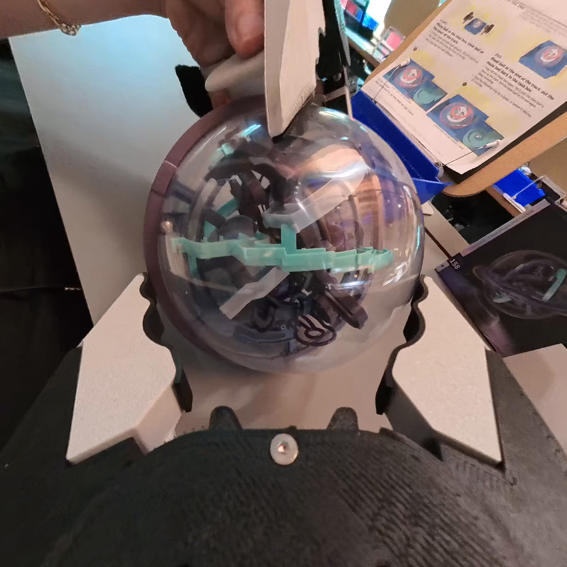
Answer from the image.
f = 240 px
1. How far away does the surface at (101,104) sit from the point where this was shot?
1) 10.6 inches
2) 2.7 inches
3) 5.4 inches
1)
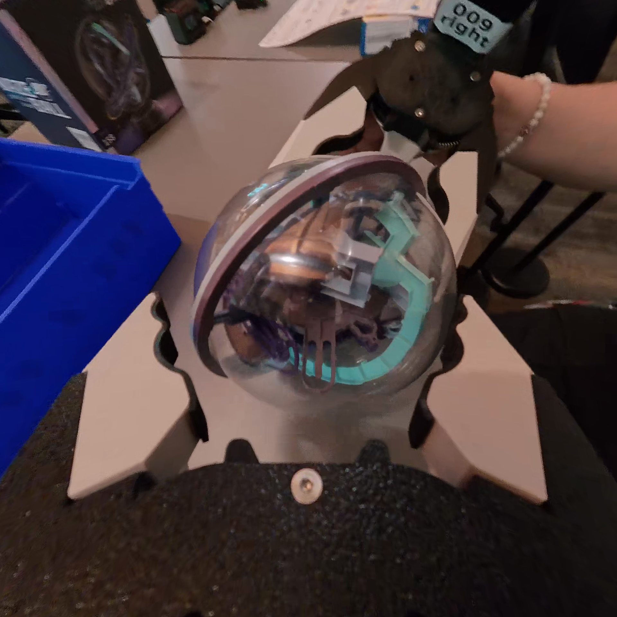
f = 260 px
2. How far away does the surface at (604,14) sit from the point where this was shot?
1) 38.2 inches
2) 23.7 inches
2)
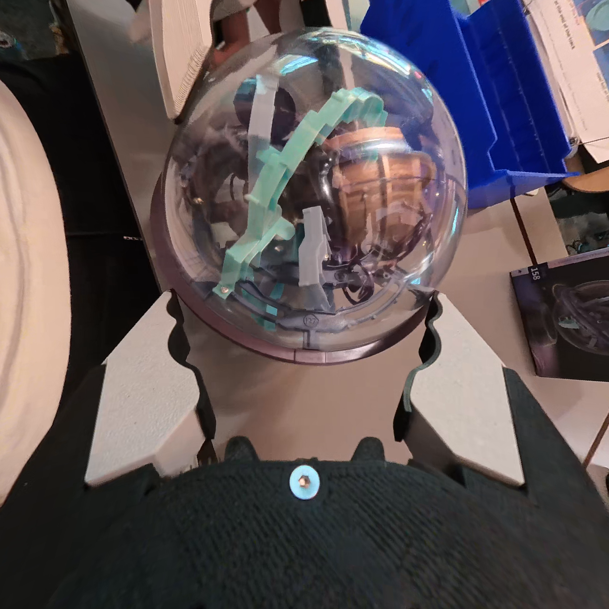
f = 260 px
3. How far away does the surface at (561,605) sit from the point where this was shot?
1) 1.1 inches
2) 1.5 inches
3) 3.2 inches
4) 2.2 inches
2)
